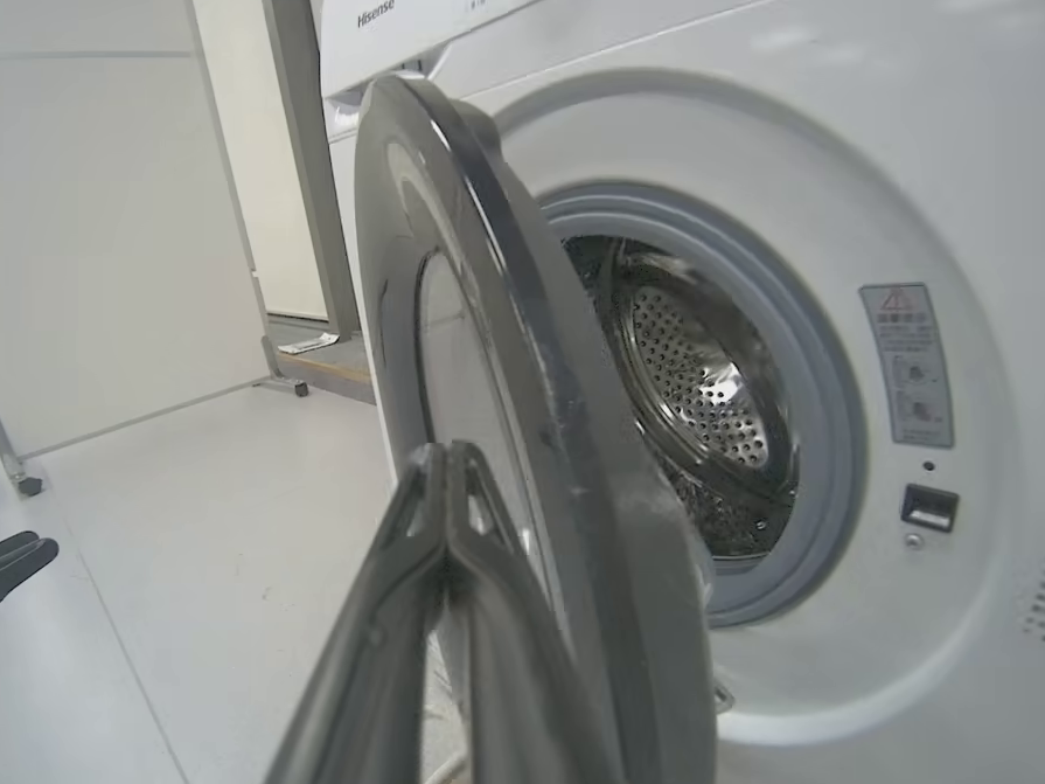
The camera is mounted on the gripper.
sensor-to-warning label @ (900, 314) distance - 285 mm
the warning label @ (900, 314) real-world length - 85 mm
